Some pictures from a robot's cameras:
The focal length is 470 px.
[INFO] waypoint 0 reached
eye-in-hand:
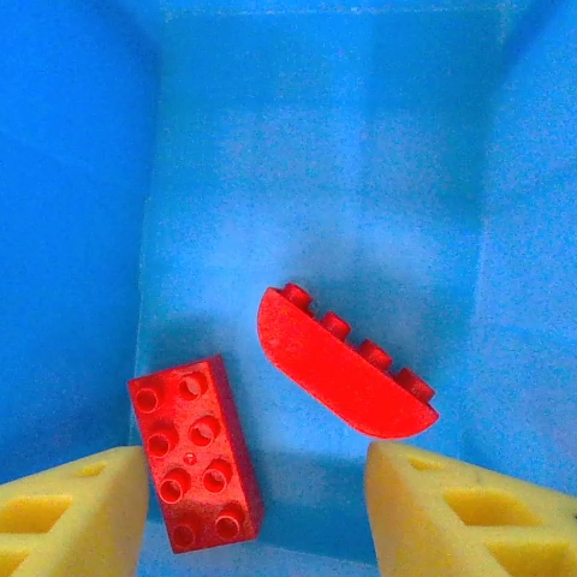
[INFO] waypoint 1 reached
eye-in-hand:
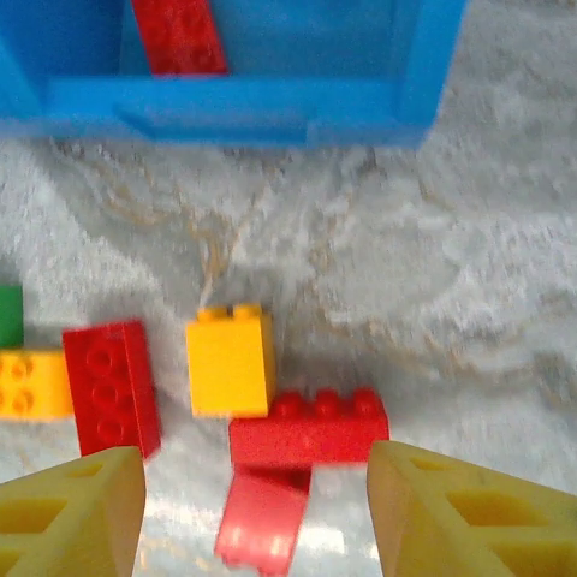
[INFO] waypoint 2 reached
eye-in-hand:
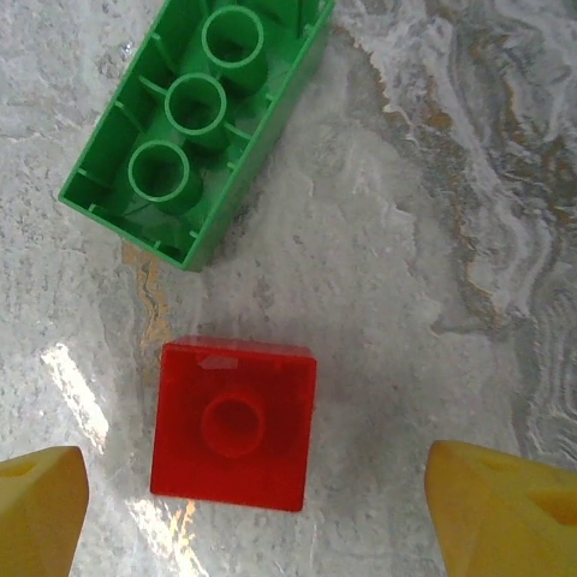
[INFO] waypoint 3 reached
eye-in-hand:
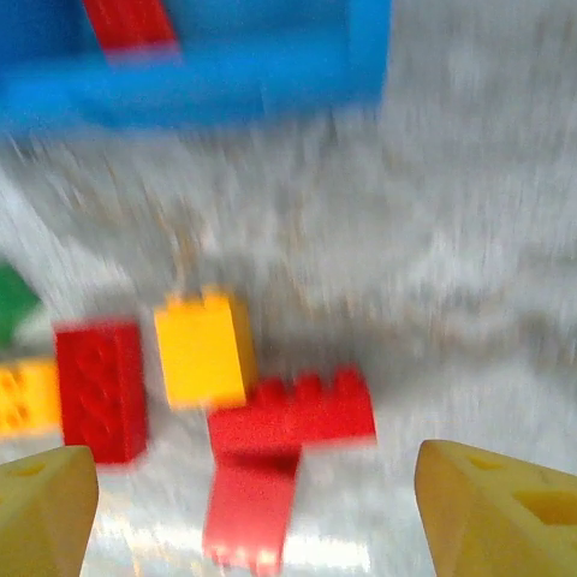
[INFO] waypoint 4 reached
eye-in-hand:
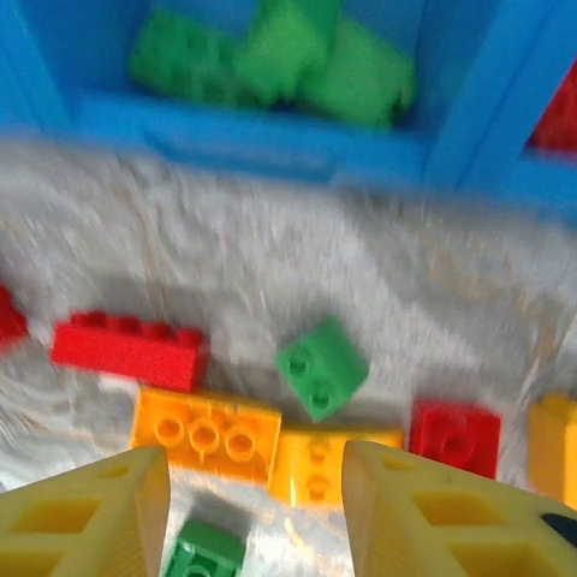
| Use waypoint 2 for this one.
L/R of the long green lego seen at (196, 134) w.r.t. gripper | left |
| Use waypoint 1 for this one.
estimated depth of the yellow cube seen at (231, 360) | 190 mm |
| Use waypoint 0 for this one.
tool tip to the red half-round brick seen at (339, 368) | 56 mm |
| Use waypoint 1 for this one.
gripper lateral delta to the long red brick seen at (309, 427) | right: 22 mm |
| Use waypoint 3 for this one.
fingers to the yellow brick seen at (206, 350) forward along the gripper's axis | 87 mm |
